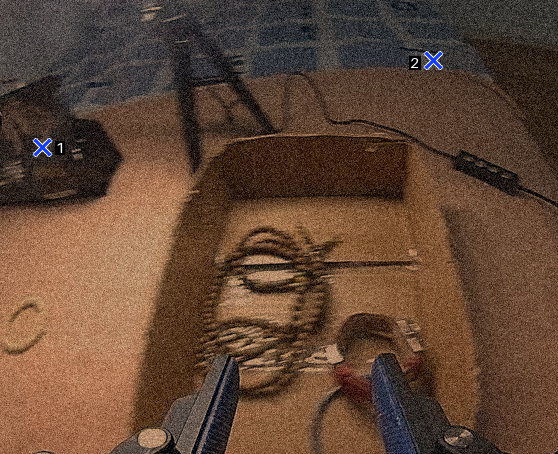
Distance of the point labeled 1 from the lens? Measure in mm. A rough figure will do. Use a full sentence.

The camera sees the point labeled 1 at a depth of 375 millimetres.

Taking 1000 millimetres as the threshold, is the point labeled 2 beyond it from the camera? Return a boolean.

False

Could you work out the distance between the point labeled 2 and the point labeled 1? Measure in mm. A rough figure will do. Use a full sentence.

Taking depth into account, the point labeled 2 and the point labeled 1 are 576 millimetres apart.

